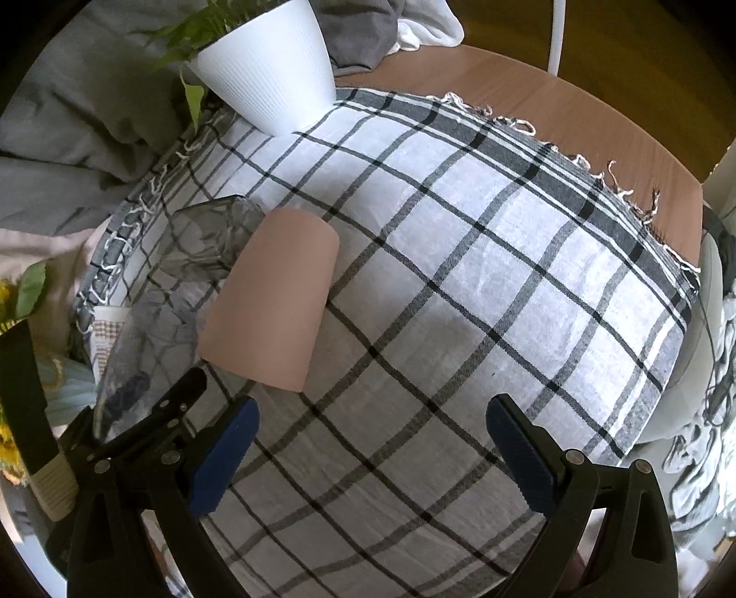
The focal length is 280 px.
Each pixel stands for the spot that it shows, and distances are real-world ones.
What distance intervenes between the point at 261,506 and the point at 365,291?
196 millimetres

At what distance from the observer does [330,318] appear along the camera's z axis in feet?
0.669

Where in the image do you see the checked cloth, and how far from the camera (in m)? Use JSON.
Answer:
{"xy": [483, 276], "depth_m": 0.182}

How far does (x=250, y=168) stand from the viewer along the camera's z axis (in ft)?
0.897

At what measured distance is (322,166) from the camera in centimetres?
24.3

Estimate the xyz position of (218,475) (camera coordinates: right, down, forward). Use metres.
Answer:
(-0.048, 0.050, 0.069)

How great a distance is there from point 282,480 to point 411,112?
353mm

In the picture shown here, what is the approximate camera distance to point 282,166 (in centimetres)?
25.9

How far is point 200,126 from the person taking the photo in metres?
0.300

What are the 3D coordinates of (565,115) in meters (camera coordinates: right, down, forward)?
(0.213, -0.222, 0.197)

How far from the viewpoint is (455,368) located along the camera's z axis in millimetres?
174

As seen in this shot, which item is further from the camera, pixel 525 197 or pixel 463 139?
pixel 463 139

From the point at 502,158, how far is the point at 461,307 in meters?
0.140

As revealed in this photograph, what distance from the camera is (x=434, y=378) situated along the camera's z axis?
0.176 meters

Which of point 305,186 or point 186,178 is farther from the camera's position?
point 186,178

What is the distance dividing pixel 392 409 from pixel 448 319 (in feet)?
0.229

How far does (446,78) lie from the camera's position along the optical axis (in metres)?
0.247

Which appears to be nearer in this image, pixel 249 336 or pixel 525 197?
pixel 249 336
